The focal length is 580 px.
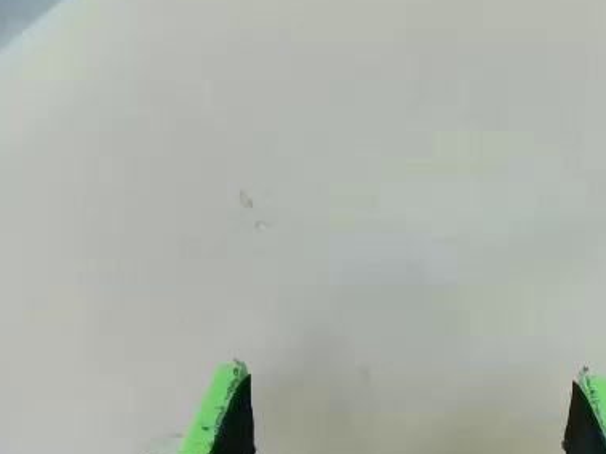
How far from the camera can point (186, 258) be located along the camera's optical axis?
26.6 cm

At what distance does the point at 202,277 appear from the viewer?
0.861ft

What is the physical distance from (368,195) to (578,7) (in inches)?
5.15

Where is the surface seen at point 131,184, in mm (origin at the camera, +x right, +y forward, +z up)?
(-85, 279, 21)

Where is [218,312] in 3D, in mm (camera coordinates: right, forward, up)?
(-39, 258, -38)

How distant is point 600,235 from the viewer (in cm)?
21.7

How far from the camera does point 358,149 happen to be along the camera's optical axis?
0.250 m

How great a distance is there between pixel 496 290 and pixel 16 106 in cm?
28.0

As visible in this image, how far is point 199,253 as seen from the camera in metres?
0.264

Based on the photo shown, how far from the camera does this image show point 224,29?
276 millimetres

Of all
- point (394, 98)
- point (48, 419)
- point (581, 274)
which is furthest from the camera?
point (48, 419)

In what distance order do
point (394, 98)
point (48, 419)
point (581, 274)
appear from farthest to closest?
point (48, 419) → point (394, 98) → point (581, 274)

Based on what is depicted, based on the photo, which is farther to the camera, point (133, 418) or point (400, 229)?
point (133, 418)

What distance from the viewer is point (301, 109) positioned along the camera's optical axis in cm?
25.9

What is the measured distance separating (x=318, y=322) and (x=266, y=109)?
0.099 meters

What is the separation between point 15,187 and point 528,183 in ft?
0.879

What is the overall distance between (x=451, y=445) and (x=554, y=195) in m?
0.113

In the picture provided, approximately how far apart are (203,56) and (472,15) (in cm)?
13.0

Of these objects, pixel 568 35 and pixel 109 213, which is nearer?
pixel 568 35

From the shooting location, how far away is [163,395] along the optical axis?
0.856 ft

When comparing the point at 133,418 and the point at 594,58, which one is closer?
the point at 594,58

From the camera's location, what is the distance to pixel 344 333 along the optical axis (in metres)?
0.241

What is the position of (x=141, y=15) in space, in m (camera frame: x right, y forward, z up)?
(-0.089, 0.293, 0.114)
